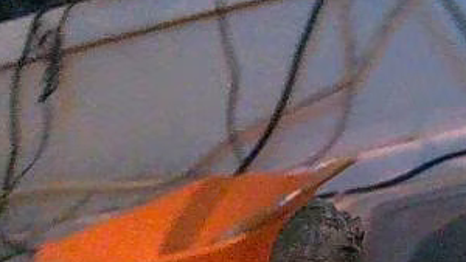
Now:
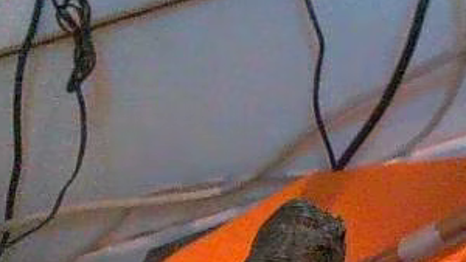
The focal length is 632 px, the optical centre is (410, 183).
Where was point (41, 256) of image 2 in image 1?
[29, 220]
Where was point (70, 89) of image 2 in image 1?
[41, 99]
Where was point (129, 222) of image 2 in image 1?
[92, 201]
